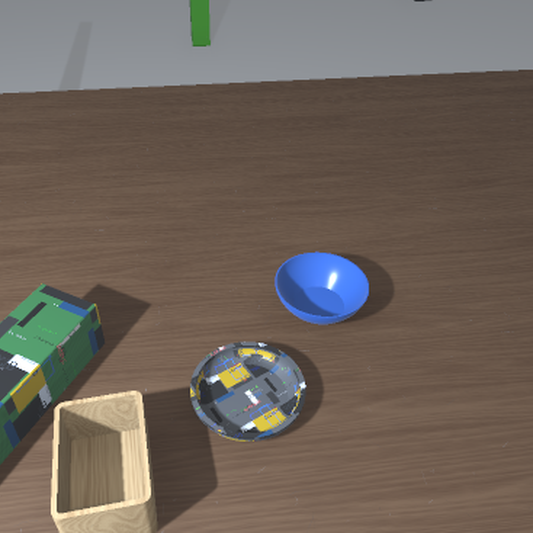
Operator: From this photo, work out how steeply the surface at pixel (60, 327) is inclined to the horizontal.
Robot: Around 1°
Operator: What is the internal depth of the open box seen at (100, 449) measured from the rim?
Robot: Around 0.046 m
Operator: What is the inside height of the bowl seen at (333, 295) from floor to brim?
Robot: Around 0.029 m
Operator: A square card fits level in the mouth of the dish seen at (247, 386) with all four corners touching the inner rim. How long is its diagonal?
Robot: Around 0.086 m
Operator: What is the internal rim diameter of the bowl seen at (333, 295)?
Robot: Around 0.086 m
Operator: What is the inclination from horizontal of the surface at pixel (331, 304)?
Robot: Around 0°
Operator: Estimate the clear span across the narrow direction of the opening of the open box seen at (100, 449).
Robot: Around 0.056 m
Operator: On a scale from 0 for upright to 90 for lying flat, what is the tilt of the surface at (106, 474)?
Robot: Around 90°
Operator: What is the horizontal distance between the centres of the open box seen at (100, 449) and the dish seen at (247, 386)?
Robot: Around 0.127 m
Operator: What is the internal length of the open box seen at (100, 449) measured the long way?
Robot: Around 0.081 m
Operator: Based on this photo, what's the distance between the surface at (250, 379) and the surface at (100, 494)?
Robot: Around 0.150 m
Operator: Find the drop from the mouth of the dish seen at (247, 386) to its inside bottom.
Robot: Around 0.014 m
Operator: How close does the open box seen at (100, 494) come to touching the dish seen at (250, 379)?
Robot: Around 0.038 m
